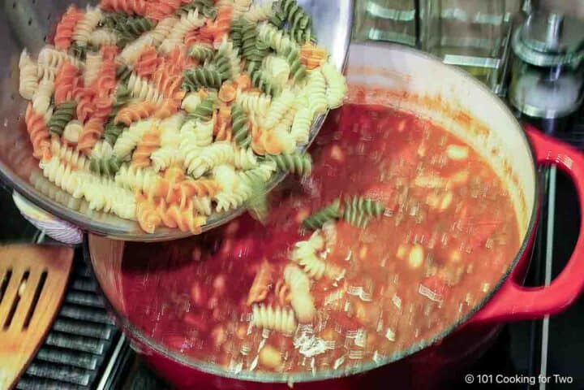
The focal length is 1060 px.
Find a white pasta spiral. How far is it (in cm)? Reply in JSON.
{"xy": [299, 292], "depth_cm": 65.5}
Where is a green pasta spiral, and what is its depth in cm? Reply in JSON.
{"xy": [257, 197], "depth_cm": 63.9}
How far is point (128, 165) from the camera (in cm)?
64.6
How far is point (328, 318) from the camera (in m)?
0.653
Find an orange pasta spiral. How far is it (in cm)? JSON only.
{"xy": [37, 133], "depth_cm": 63.1}
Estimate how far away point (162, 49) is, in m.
0.697
